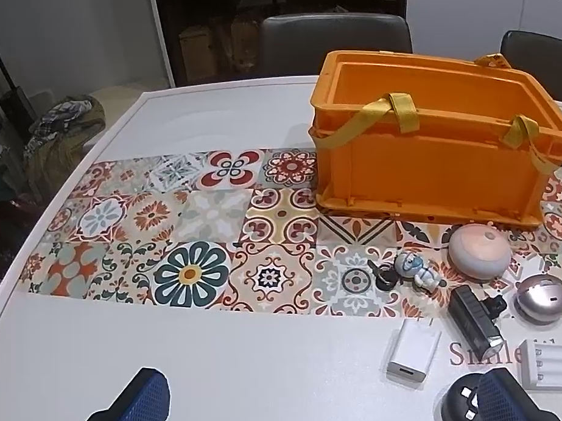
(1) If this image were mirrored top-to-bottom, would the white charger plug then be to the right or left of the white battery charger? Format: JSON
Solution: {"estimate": "left"}
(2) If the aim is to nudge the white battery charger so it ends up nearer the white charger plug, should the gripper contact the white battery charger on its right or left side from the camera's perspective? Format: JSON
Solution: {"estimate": "right"}
